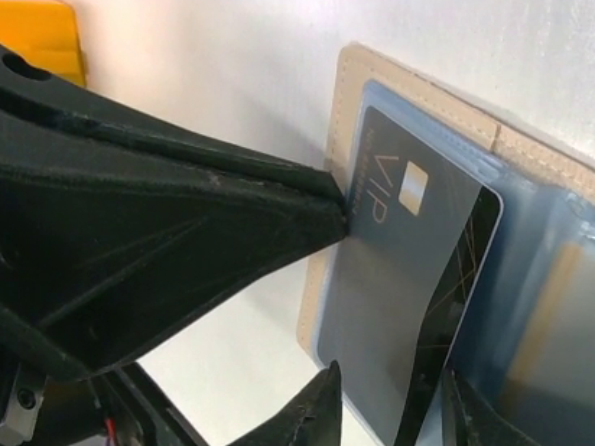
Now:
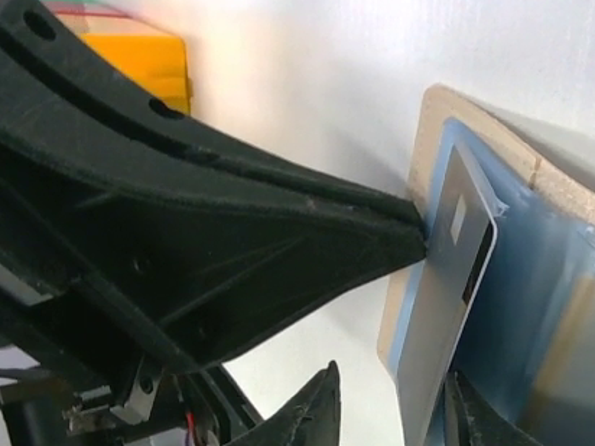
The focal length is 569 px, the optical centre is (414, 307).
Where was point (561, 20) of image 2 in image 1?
out of view
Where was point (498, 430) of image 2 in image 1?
on the gripper
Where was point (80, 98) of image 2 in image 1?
out of view
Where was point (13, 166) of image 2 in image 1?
out of view
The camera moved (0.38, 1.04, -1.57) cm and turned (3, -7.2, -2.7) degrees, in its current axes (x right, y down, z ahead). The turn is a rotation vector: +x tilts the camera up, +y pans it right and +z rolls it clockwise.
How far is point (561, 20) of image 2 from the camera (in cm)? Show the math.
In image 1: out of view, so can't triangulate
Depth by eye ≈ 12.8 cm
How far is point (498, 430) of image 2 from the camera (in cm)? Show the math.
In image 1: it moves with the camera, so can't triangulate
Depth by eye ≈ 9.9 cm
